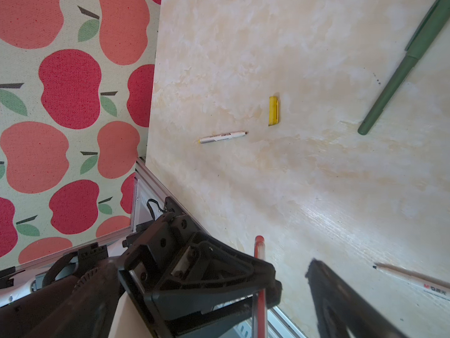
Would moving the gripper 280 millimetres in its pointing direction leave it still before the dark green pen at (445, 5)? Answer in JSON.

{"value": false}

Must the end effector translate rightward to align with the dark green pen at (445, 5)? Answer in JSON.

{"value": true}

